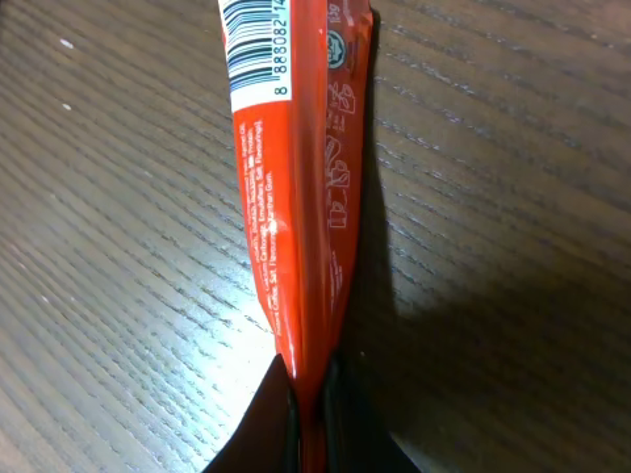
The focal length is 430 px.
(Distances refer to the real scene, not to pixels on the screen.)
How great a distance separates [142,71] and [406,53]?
0.069m

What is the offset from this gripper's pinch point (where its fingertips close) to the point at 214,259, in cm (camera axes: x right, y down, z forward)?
(-2.3, -2.9, 1.3)

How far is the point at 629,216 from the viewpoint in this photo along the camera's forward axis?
0.257ft

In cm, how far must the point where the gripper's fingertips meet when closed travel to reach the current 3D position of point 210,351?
2.9

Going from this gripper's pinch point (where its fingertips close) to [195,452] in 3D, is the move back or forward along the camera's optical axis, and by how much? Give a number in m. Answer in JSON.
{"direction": "forward", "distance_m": 0.018}

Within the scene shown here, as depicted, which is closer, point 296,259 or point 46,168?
point 296,259

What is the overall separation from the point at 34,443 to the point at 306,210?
12.5 cm

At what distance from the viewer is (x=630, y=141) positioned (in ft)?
0.255

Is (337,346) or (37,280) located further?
(37,280)

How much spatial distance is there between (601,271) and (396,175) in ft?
0.139

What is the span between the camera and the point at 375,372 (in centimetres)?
9.6

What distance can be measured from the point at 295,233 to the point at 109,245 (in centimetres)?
6.5

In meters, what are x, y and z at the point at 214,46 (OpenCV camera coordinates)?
(-0.025, -0.047, 0.104)

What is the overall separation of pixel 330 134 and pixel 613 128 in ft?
0.170

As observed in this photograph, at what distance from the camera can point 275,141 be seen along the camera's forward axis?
8.3 centimetres

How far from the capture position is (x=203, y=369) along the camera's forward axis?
11.1 centimetres

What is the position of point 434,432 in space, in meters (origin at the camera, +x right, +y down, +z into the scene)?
(0.025, 0.042, 0.092)

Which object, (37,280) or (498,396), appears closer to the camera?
(498,396)

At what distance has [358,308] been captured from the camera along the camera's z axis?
9.6 cm

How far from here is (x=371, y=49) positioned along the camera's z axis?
0.092m

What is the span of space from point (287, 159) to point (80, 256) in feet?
0.255

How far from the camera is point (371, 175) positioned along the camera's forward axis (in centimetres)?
9.3

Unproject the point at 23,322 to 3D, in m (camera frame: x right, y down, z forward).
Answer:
(-0.093, 0.027, 0.132)

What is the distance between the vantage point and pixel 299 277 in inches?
3.25

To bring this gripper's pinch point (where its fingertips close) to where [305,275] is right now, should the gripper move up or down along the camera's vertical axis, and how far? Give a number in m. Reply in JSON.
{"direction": "up", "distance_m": 0.027}
